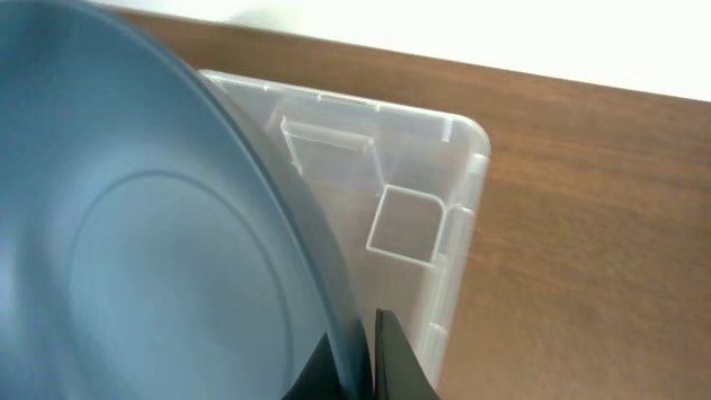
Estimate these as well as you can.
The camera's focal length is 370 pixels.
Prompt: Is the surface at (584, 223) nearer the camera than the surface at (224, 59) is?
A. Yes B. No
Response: A.

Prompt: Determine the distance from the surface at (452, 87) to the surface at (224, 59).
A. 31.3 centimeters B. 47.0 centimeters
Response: A.

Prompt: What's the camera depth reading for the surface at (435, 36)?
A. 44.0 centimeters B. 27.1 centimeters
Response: A.

